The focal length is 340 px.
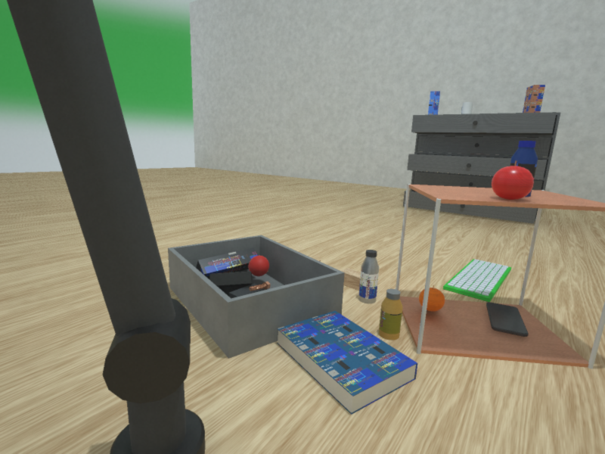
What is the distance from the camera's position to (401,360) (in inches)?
24.54

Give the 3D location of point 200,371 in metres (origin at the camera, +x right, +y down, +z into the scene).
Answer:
(-0.187, 0.267, 0.624)

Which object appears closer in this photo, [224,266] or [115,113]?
[115,113]

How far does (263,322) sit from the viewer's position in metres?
0.698

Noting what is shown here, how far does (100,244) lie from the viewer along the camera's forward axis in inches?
13.39

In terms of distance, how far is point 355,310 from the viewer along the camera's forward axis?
883 millimetres

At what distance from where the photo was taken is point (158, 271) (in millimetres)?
379

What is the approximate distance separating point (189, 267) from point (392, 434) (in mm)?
548

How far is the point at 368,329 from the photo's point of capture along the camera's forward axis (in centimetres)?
79.3

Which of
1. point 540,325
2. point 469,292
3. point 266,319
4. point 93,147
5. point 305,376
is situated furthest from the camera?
point 469,292

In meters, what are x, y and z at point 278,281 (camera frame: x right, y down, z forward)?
(-0.073, 0.167, 1.044)

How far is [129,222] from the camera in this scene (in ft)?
1.136

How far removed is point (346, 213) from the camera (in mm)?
2212

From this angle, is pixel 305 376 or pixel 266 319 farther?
pixel 266 319

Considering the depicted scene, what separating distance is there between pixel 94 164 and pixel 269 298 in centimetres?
44.6

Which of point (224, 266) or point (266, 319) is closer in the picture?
point (266, 319)

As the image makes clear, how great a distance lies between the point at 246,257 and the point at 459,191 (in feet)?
1.994

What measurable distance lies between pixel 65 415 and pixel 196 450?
0.797 ft

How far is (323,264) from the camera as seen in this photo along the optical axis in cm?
86.4

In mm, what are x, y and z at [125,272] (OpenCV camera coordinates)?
(-184, 47, 351)

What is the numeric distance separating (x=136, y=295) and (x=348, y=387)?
1.197ft

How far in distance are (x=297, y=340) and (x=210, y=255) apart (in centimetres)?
45.6

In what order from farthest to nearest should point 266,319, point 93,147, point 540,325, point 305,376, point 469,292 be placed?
point 469,292
point 540,325
point 266,319
point 305,376
point 93,147
